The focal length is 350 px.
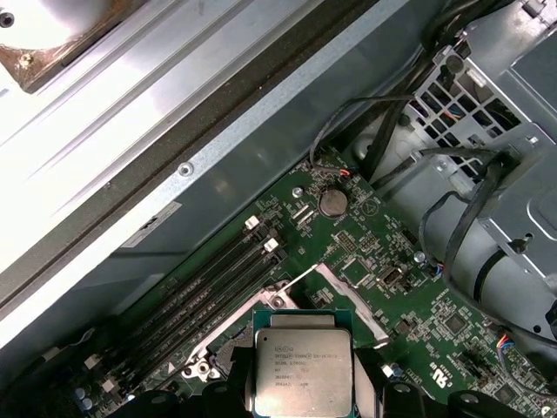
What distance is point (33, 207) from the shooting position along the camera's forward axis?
28.1 cm

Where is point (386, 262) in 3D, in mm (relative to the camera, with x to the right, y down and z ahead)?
(79, 36, 252)

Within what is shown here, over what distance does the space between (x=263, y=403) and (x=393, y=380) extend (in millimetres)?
59

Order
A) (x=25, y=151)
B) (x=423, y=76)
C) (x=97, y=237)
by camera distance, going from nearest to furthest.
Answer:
(x=97, y=237) < (x=423, y=76) < (x=25, y=151)

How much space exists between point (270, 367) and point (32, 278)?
94 millimetres

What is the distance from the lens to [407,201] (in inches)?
10.64

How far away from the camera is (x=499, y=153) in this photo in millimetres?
196

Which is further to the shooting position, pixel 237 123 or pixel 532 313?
pixel 532 313

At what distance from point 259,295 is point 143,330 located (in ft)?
0.30

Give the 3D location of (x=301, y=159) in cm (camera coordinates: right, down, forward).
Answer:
(1.7, -4.0, 25.9)

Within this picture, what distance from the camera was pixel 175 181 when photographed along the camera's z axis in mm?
112

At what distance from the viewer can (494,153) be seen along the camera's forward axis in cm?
21.1

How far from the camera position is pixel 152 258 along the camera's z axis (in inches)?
7.67

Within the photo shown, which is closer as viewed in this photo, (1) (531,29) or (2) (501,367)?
(1) (531,29)

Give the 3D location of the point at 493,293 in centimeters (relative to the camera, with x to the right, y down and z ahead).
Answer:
(16.2, 6.0, 25.7)

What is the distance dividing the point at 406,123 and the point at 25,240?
1.062 ft

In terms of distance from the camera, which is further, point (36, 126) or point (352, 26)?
point (36, 126)

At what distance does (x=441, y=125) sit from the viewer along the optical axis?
0.802 feet

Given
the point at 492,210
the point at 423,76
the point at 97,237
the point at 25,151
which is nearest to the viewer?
the point at 97,237

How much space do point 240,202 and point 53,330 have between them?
0.439 feet

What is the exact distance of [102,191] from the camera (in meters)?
0.11

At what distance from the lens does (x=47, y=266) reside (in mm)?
110

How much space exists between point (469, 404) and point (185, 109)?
0.887 ft
